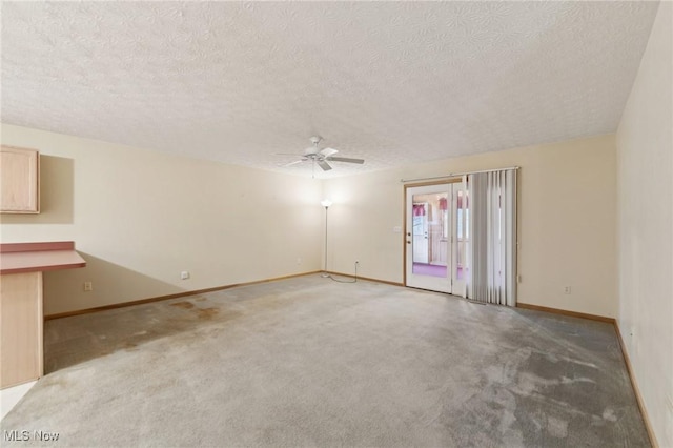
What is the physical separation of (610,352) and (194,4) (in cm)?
453

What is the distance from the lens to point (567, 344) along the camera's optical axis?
120 inches

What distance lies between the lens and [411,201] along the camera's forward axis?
5.81 meters

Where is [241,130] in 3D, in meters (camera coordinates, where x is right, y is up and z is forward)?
(-1.23, 1.21, 3.71)

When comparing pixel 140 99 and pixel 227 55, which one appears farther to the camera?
pixel 140 99

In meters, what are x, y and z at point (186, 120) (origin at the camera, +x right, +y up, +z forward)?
(-1.76, 1.22, 3.36)

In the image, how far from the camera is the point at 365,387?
88.9 inches

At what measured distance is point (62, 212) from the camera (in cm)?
388

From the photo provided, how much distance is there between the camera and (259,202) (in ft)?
20.2

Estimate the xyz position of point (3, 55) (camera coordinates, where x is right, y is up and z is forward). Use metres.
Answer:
(-2.42, 1.23, 2.08)

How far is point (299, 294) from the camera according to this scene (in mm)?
5133

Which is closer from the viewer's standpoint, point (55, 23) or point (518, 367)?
point (55, 23)

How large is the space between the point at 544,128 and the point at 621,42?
187 cm

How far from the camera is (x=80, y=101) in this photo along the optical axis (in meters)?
2.87

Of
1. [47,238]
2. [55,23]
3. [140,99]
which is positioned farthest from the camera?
[47,238]

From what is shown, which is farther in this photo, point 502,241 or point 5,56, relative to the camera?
point 502,241

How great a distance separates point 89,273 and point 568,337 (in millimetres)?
6246

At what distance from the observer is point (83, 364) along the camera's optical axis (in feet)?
8.56

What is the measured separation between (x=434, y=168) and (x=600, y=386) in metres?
3.93

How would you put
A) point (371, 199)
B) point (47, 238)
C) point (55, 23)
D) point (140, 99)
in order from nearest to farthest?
point (55, 23) < point (140, 99) < point (47, 238) < point (371, 199)

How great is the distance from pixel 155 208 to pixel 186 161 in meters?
0.98

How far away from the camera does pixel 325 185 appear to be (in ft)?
24.3

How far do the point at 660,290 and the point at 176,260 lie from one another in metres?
5.70
